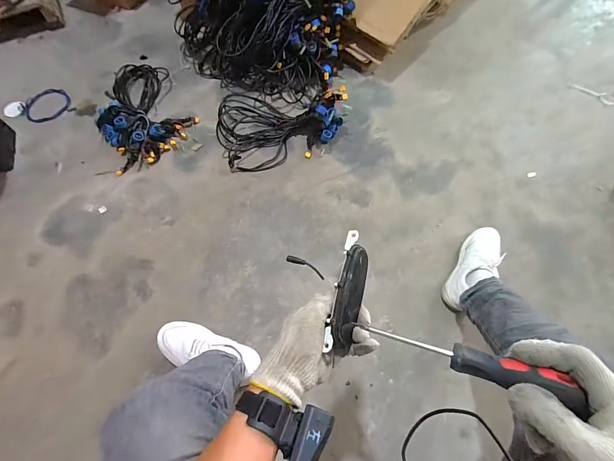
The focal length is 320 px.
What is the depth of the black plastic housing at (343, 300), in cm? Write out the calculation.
Edge pixels: (357, 231), (328, 353)
Physical size ≈ 16.3 cm
Size in the image = √((357 − 328)² + (353 − 231)²) = 125 px
Distance = focal length × physical size ÷ size in the image = 320 × 16.3 ÷ 125 = 41.7 cm
